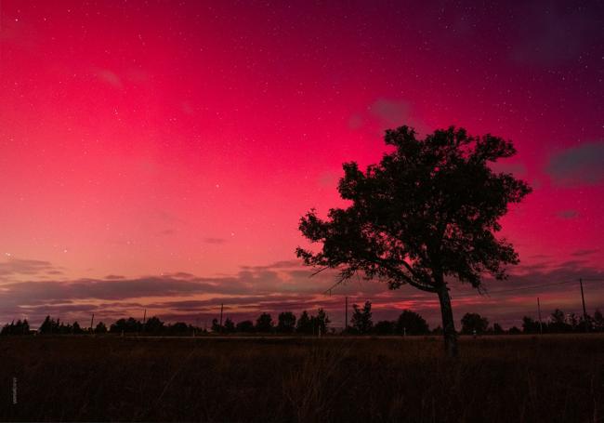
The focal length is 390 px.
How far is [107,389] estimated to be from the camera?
6.63m

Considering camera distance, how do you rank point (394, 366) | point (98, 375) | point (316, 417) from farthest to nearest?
point (394, 366)
point (98, 375)
point (316, 417)

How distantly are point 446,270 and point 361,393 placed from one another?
690 inches

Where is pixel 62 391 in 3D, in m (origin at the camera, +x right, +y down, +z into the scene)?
(-3.65, 2.75, 5.98)

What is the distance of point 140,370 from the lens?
9000mm

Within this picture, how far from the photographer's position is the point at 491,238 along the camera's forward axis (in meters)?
20.8

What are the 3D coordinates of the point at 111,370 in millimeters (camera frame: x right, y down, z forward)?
(-4357, 3626, 8945)

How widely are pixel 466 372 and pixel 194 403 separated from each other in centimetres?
569

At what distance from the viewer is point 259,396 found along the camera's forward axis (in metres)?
5.93

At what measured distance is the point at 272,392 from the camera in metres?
6.42

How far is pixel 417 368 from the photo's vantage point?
9102 millimetres

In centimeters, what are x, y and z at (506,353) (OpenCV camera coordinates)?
(889, 617, 1702)

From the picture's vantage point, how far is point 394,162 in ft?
73.6

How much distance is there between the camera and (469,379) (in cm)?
771

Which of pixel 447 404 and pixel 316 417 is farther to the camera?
pixel 447 404

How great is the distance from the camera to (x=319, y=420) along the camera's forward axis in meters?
4.19

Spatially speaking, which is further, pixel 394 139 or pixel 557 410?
pixel 394 139

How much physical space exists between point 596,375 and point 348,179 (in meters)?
14.6

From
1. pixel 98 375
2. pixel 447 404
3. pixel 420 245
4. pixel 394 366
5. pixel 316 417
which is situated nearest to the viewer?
pixel 316 417

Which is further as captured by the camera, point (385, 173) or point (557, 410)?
point (385, 173)

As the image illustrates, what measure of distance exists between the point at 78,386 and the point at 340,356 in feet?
15.1

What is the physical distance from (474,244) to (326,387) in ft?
56.6

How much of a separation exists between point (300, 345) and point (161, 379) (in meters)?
23.5
